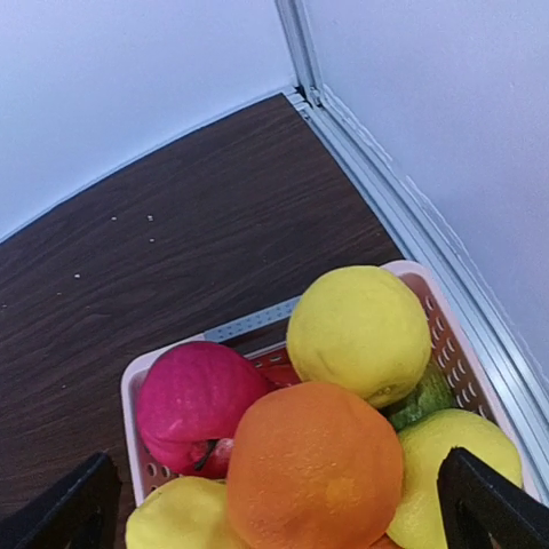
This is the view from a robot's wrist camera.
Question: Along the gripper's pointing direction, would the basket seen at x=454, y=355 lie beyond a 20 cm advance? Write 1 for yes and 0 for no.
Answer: 0

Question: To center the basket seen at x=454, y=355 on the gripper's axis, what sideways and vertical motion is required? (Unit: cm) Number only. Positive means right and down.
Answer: (10.2, 3.8)

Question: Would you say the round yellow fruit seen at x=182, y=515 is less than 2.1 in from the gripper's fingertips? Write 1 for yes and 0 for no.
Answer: 0

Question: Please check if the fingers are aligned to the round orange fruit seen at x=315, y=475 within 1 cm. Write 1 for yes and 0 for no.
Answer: 0

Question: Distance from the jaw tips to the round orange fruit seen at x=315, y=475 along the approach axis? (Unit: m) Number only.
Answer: 0.016

